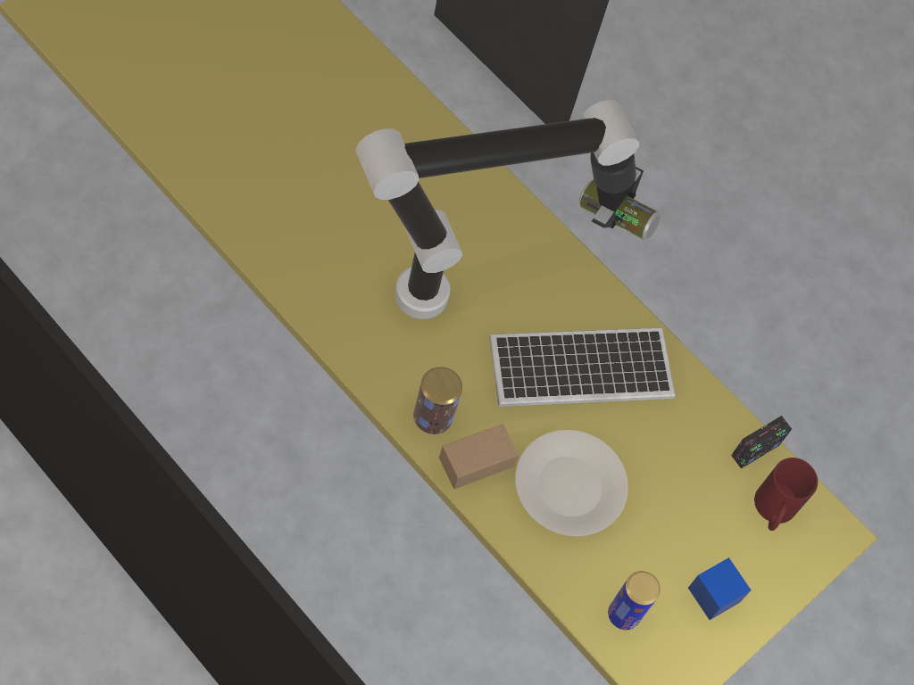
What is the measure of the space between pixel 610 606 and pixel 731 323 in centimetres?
120.7

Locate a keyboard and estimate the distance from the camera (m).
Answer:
(581,367), 2.680 m

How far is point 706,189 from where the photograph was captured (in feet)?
12.129

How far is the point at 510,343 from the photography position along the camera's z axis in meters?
2.683

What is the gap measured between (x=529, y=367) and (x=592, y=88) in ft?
4.287

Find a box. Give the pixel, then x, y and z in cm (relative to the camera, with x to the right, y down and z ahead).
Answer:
[760, 441], at (49.4, 16.2, 260.0)

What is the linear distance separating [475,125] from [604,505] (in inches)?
53.85

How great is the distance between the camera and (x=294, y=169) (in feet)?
9.209

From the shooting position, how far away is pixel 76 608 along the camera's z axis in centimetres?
305.7

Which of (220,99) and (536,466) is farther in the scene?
(220,99)

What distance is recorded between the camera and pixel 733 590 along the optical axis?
2.484 m

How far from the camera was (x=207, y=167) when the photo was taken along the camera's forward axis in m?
2.785

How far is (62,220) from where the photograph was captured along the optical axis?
344.0cm

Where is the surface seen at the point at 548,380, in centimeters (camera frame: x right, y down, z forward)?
(15.2, 6.3, 266.1)

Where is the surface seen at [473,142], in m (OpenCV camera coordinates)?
(0.024, -0.293, 2.340)

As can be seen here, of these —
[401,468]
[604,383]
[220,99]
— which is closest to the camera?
[604,383]

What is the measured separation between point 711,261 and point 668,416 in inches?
39.51

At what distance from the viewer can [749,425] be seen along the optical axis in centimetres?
269.0
